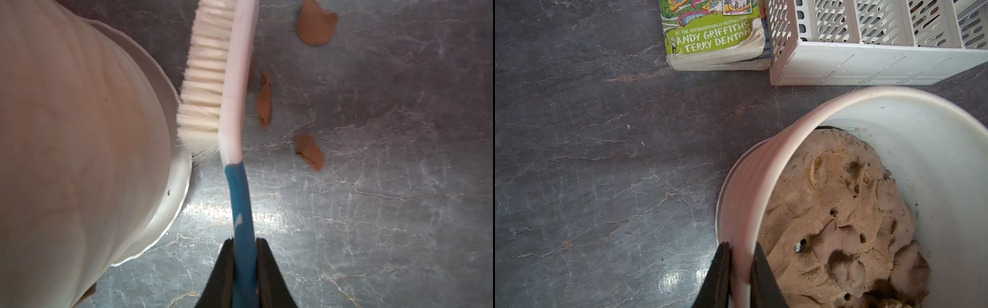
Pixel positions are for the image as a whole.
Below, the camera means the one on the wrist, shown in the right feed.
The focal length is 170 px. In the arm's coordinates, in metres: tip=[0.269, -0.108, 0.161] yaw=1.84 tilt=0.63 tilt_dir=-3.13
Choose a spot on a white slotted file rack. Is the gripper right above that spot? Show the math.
White slotted file rack: pixel (868, 63)
Spot straight below the gripper: (739, 251)
Offset right in the picture ≈ 0.201 m
Offset up in the picture ≈ 0.185 m
Picture right, in the arm's axes = (cos(yaw), sin(yaw)) = (cos(1.84), sin(1.84)) = (-0.266, 0.964)
Picture up, in the arm's axes = (-sin(yaw), cos(yaw)) = (-0.964, -0.266)
Move = offset right * picture right + offset up * picture up = 0.201 * (-0.266, 0.964) + 0.185 * (-0.964, -0.266) = (-0.232, 0.145) m
Goal = tip + move = (0.269, -0.108) + (-0.232, 0.145) = (0.037, 0.037) m
Length of the move = sqrt((-0.232)^2 + 0.145^2) = 0.274 m
Lined up (within 0.02 m)? 0.274 >= 0.02, so no
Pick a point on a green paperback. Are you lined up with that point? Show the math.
Green paperback: pixel (713, 39)
Spot straight below the gripper: (739, 251)
Offset right in the picture ≈ -0.013 m
Offset up in the picture ≈ 0.206 m
Picture right, in the arm's axes = (cos(yaw), sin(yaw)) = (cos(1.84), sin(1.84)) = (-0.266, 0.964)
Picture up, in the arm's axes = (-sin(yaw), cos(yaw)) = (-0.964, -0.266)
Move = offset right * picture right + offset up * picture up = -0.013 * (-0.266, 0.964) + 0.206 * (-0.964, -0.266) = (-0.195, -0.067) m
Goal = tip + move = (0.269, -0.108) + (-0.195, -0.067) = (0.074, -0.175) m
Length of the move = sqrt((-0.195)^2 + (-0.067)^2) = 0.206 m
Lined up (within 0.02 m)? 0.206 >= 0.02, so no
